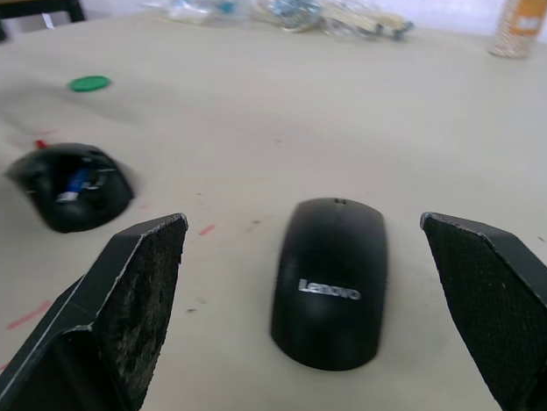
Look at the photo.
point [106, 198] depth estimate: 0.23 meters
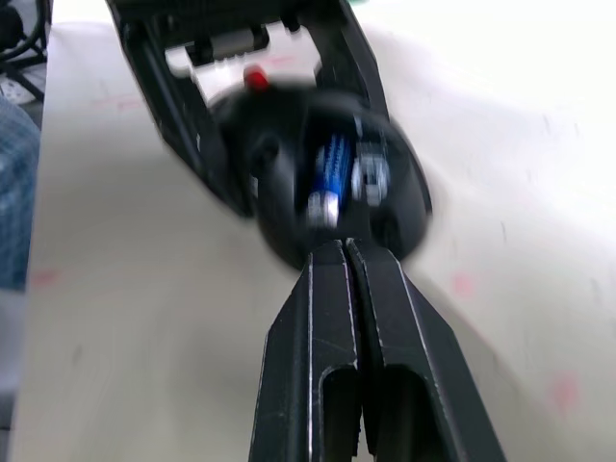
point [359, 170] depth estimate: 0.12 meters
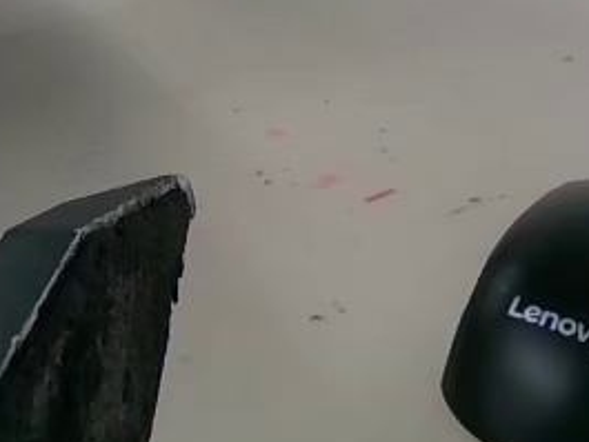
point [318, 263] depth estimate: 0.27 meters
